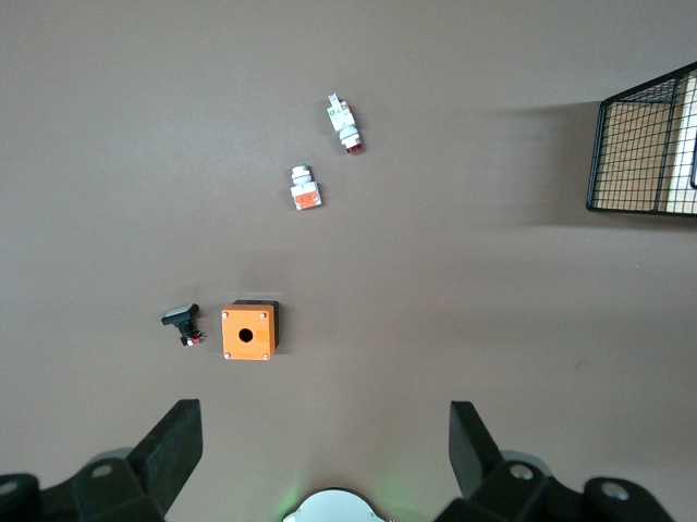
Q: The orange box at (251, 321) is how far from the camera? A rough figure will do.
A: 62 cm
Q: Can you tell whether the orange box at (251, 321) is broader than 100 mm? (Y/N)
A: N
